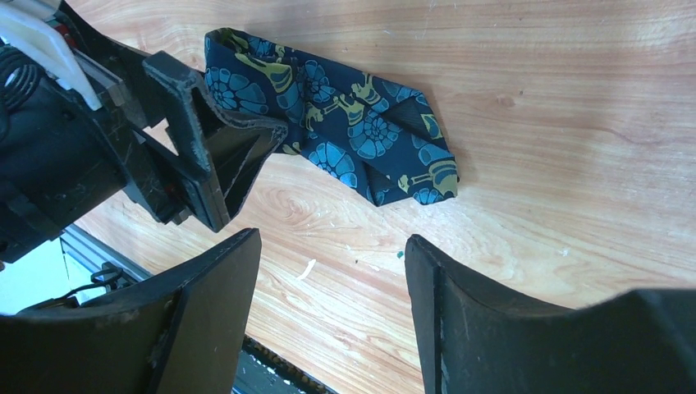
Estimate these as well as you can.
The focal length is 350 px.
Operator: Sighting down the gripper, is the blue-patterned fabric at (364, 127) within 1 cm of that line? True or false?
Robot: False.
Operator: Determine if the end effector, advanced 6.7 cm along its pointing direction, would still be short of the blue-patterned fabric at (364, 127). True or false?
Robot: True.
